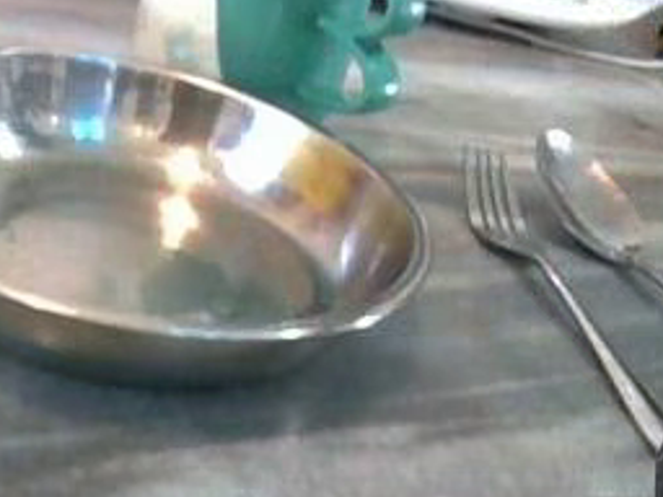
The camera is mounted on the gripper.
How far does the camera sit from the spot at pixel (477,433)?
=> Approximately 27.6 centimetres.
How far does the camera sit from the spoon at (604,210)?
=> Approximately 40.6 centimetres.
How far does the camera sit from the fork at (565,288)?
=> Approximately 36.0 centimetres.
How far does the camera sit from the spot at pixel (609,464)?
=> Approximately 28.1 centimetres.
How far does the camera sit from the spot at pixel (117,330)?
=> Approximately 23.0 centimetres.
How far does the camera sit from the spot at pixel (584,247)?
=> Approximately 40.6 centimetres.
